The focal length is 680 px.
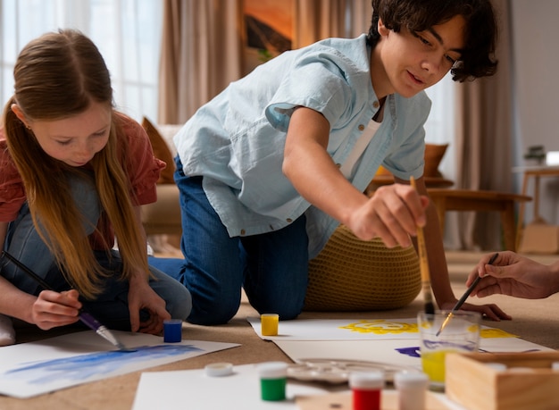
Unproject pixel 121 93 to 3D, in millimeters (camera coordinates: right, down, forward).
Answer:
(-921, -652, 3957)

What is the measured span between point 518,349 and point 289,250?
2.10 feet

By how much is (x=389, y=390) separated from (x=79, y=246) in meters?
0.69

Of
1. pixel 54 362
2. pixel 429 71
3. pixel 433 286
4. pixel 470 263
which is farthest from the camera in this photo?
pixel 470 263

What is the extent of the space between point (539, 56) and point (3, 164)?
4.62 metres

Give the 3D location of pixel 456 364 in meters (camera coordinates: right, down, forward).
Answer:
(0.22, 0.20, 0.83)

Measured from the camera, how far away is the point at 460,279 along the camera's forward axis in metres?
2.65

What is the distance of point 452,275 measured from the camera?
2820 millimetres

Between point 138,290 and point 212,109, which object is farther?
point 212,109

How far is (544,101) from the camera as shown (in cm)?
504

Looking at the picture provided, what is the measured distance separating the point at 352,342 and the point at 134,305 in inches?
17.0

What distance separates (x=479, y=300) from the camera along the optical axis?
2.09 metres

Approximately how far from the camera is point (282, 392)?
0.84 m

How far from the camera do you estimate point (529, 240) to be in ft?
15.6

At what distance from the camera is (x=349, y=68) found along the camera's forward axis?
134 centimetres

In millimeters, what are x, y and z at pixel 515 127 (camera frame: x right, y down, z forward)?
(1854, -610, 5316)

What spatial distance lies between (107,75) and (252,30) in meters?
3.45

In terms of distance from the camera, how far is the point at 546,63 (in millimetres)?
5008

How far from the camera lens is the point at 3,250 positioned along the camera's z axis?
4.30ft

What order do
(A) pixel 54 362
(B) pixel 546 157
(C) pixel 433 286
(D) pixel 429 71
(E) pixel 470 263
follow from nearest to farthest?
(A) pixel 54 362, (D) pixel 429 71, (C) pixel 433 286, (E) pixel 470 263, (B) pixel 546 157

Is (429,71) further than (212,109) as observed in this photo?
No

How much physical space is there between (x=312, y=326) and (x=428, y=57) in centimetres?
63
